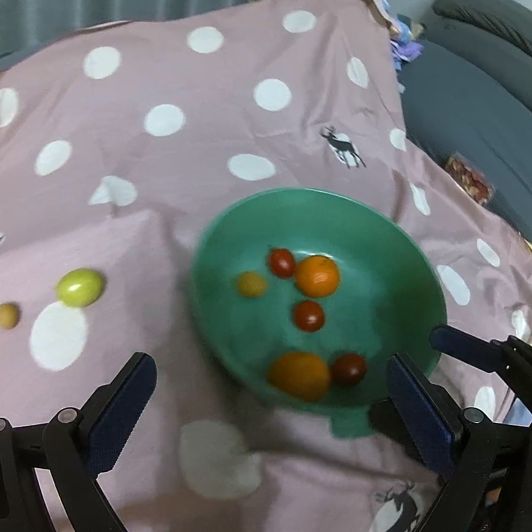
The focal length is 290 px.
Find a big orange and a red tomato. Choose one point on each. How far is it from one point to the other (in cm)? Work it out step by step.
Big orange: at (317, 274), depth ≈ 26.4 cm
Red tomato: at (280, 258), depth ≈ 28.6 cm
Offset in the image plane ≈ 3.7 cm
Depth offset = 28.6 − 26.4 = 2.2 cm
Total distance = √(offset in the image plane² + depth offset²) = √(3.7² + 2.2²) = 4.3 cm
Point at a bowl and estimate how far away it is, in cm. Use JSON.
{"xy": [387, 304], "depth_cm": 27.9}
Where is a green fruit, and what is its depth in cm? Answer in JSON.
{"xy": [80, 287], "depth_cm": 21.9}
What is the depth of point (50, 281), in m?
0.234
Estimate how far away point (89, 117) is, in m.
0.363
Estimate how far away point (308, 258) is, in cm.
27.6
